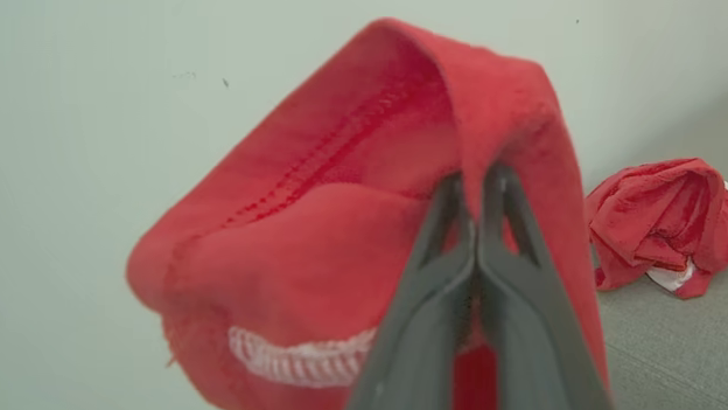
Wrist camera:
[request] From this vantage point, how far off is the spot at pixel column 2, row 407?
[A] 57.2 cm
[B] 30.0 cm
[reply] A
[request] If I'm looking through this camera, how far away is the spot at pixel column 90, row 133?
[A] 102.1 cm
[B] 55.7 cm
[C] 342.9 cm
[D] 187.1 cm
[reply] B
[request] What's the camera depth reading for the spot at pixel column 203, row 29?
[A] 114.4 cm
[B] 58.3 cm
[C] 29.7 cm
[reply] B
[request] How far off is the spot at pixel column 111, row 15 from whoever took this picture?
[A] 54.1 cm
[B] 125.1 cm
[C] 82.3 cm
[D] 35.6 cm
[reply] A
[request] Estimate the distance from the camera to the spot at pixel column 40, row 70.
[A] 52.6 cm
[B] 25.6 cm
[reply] A
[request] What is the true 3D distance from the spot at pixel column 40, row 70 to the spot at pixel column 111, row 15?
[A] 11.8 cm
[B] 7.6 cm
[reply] B
